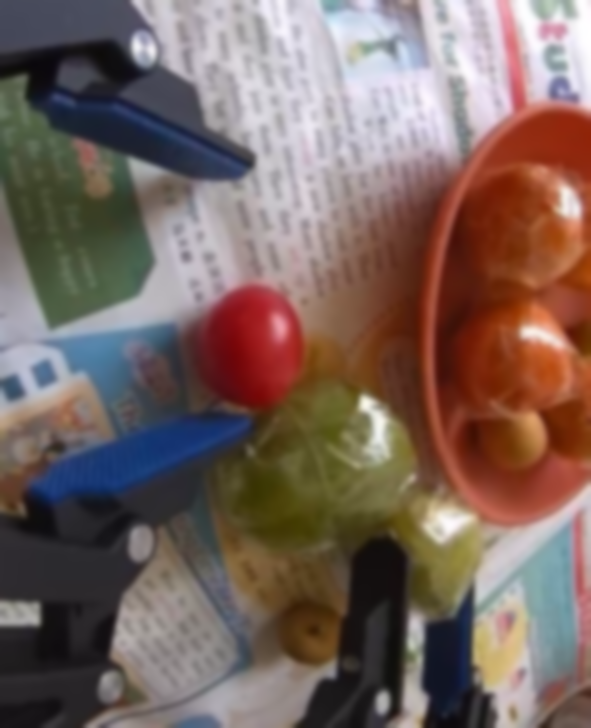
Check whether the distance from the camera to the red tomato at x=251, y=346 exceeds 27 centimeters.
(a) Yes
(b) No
b
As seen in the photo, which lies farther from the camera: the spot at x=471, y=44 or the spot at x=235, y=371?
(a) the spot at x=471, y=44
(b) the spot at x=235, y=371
a
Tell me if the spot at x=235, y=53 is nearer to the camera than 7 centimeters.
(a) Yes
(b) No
b
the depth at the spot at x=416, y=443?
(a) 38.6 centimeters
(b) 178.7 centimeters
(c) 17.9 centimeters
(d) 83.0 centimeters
c
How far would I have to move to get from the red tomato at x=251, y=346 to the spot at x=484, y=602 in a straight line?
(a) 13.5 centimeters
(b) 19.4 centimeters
b
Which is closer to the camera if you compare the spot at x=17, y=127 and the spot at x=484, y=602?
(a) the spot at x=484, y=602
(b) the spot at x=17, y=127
b
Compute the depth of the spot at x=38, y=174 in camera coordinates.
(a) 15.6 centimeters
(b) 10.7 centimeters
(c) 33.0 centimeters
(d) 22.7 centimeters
b
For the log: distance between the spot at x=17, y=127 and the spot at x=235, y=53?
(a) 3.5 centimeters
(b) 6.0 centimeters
b
